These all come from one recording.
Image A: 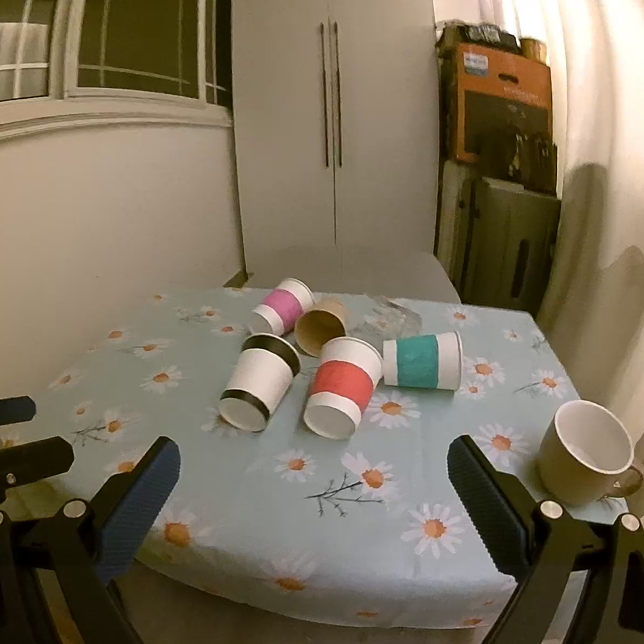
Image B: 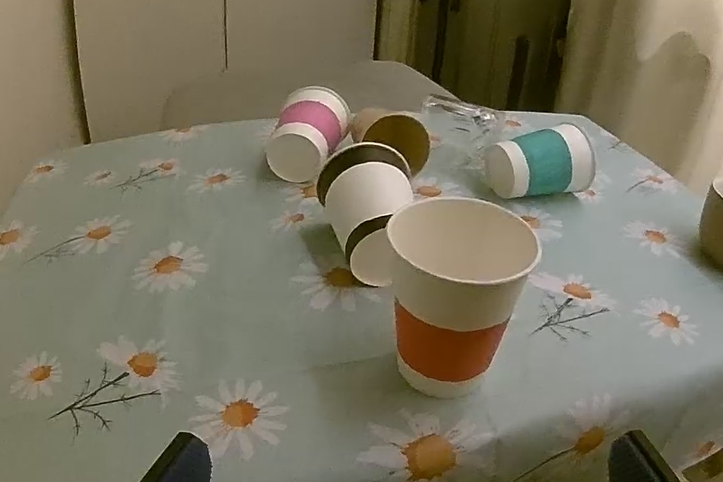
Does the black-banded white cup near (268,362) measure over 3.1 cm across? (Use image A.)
yes
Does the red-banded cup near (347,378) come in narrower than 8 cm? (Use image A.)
yes
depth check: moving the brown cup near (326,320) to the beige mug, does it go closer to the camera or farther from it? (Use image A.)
closer
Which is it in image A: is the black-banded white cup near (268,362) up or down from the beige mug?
up
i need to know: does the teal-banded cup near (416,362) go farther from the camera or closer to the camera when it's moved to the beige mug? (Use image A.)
closer
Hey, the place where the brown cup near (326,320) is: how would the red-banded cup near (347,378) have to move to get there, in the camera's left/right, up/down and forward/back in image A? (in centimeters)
left 2 cm / up 7 cm / forward 12 cm
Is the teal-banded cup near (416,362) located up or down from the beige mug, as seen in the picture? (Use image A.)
up
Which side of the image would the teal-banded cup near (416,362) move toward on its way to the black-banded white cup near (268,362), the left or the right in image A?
left
